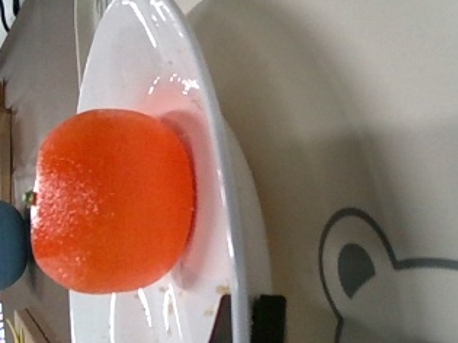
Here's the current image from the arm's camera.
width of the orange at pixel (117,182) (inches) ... 2.2
